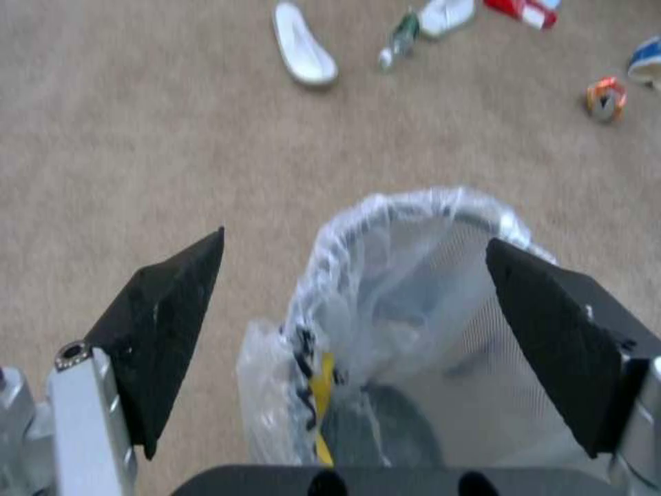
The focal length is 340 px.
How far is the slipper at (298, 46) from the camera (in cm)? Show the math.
Actual size: about 8.5 cm
Endpoints: (283, 57), (313, 36)
Size in the image = sqrt((313 - 283)^2 + (57 - 36)^2) = 37 px
Depth = focal length * actual size / size in the image = 340 * 8.5 / 37 = 78.1 cm
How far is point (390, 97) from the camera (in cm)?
75.3
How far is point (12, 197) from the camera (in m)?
0.506
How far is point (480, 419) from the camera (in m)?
0.343
